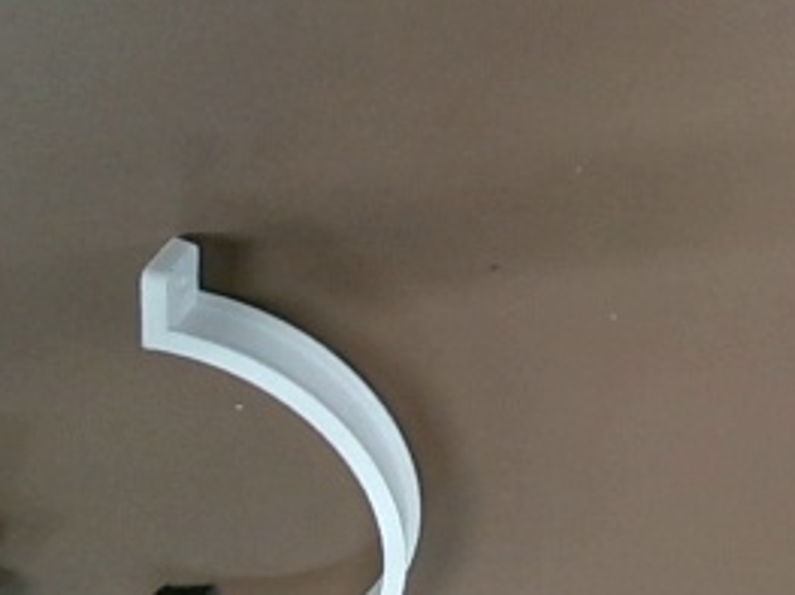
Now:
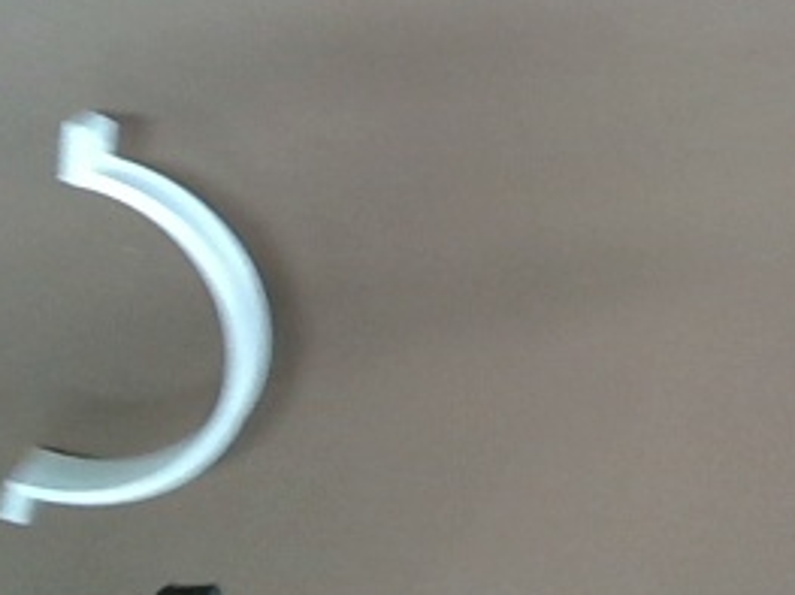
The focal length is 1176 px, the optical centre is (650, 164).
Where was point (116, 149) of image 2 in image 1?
[206, 284]
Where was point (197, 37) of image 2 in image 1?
[313, 132]
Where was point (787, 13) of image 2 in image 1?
out of view
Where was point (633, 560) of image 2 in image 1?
out of view
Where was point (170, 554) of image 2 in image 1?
out of view
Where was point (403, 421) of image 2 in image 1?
out of view
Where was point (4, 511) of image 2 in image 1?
out of view
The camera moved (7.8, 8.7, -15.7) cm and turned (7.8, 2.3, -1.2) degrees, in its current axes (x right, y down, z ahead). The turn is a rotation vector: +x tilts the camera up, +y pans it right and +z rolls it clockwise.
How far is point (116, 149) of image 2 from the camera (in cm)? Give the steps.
In image 1: (206, 284)
Lens distortion: small
Corrected for the turn = (206, 284) rotated by (-7.8, -2.3, 1.2) degrees = (136, 442)
Disparity in y = 442 − 149 = 293 px
Pixels from centre = 442 − 164 = 278 px
Depth = (focal length × move down − pixels from centre × move ahead) ÷ disparity = (1176 × 8.7 − 278 × (-15.7)) ÷ 293 = (10231.2 − (-4364.6)) ÷ 293 = 14595.8 ÷ 293 = 49.8 cm
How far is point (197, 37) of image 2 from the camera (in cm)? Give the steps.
In image 1: (313, 132)
Lens distortion: small
Corrected for the turn = (313, 132) rotated by (-7.8, -2.3, 1.2) degrees = (258, 286)
Disparity in y = 286 − 37 = 249 px
Pixels from centre = 286 − 164 = 122 px
Depth = (focal length × move down − pixels from centre × move ahead) ÷ disparity = (1176 × 8.7 − 122 × (-15.7)) ÷ 249 = (10231.2 − (-1915.4)) ÷ 249 = 12146.6 ÷ 249 = 48.8 cm
